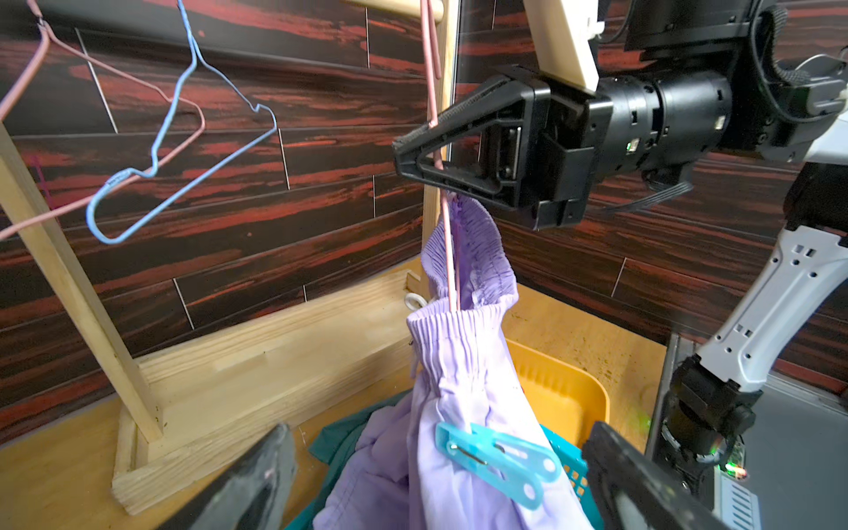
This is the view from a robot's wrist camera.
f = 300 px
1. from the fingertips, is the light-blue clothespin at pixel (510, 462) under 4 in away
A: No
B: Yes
B
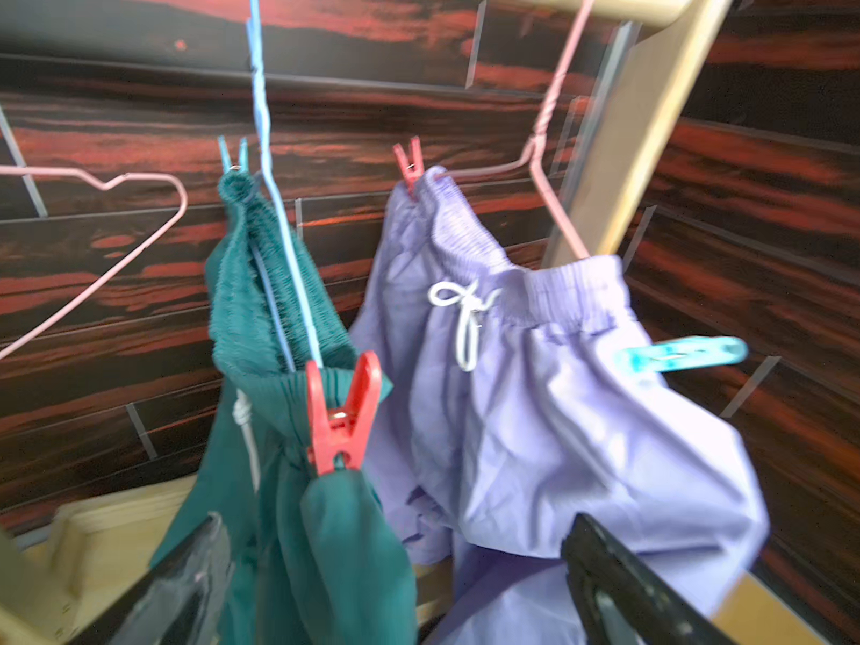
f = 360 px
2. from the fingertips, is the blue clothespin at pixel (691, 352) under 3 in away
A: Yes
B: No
B
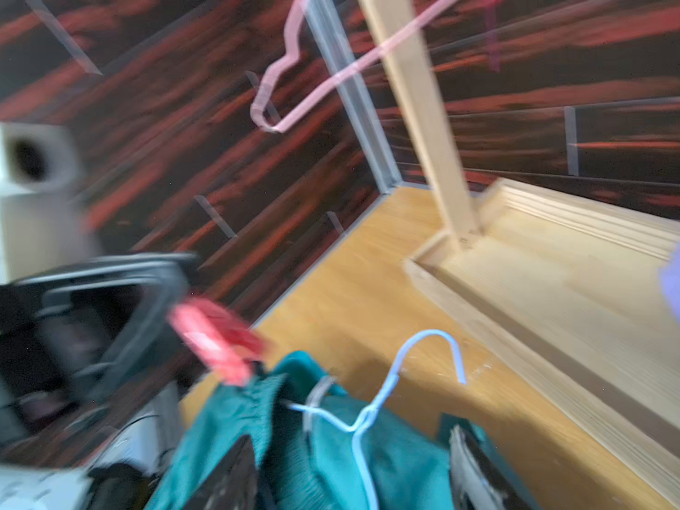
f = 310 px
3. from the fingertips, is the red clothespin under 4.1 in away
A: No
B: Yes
B
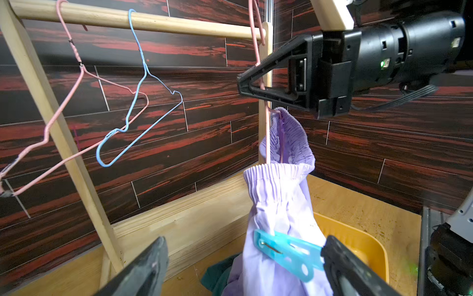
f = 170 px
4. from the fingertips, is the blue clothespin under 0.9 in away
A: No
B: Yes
A
